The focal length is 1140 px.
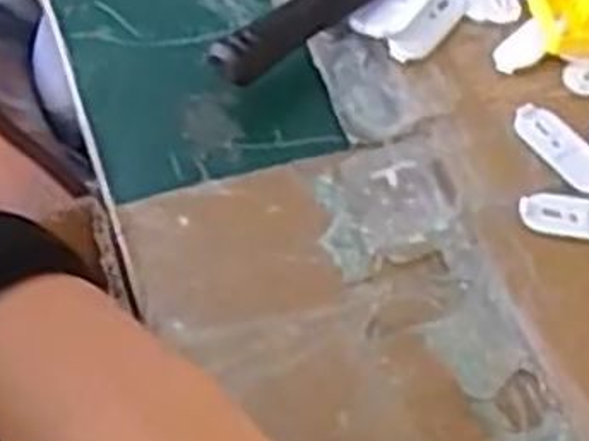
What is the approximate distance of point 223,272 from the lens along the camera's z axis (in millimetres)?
450

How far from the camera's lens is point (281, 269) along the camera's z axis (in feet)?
1.478

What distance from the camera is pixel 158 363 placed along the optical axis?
0.300 m

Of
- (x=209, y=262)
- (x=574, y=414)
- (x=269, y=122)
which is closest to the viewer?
(x=574, y=414)

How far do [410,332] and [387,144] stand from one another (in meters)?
0.091

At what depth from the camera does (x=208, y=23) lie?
1.759 feet

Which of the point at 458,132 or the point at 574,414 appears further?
the point at 458,132

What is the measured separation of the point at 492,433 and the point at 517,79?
0.172 m

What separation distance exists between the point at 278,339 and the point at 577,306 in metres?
0.115

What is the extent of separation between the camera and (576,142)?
472mm

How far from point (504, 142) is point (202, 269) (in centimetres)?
13.8

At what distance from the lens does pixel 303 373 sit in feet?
1.382

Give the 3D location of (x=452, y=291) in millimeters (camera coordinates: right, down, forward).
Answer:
(62, 28, 444)

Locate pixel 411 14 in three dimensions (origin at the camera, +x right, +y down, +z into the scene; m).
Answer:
(0.053, -0.093, 0.517)

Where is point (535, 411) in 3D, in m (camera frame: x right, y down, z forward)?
(0.087, 0.069, 0.409)

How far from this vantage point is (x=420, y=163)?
1.554 ft

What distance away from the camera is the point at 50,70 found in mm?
1152

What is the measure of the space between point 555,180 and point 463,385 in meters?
0.102

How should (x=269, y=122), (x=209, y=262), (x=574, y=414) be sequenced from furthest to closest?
(x=269, y=122) → (x=209, y=262) → (x=574, y=414)

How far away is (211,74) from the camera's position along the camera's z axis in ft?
1.675

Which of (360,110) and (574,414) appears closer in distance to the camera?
(574,414)

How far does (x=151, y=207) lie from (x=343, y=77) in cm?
10.7

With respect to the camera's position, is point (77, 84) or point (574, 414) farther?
point (77, 84)
